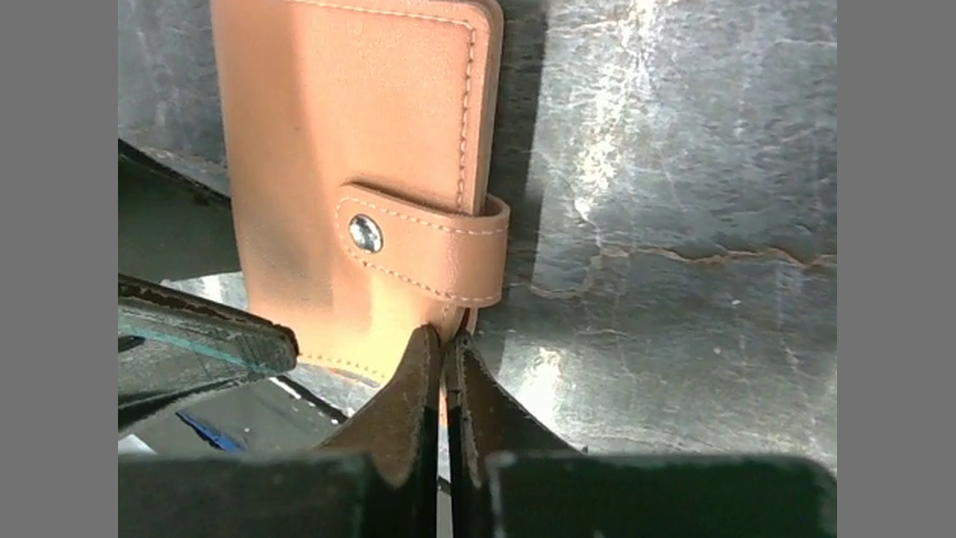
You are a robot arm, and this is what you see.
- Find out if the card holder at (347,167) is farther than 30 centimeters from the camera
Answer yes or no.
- no
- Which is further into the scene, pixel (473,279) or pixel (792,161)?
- pixel (473,279)
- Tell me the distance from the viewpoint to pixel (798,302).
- 11.1 centimeters
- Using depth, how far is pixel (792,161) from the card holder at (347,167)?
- 8.9 centimeters
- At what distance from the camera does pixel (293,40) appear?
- 12.5 centimeters
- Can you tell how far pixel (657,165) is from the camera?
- 11.5 centimeters
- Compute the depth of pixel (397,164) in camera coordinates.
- 12.7 centimeters
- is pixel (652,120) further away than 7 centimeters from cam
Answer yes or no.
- yes
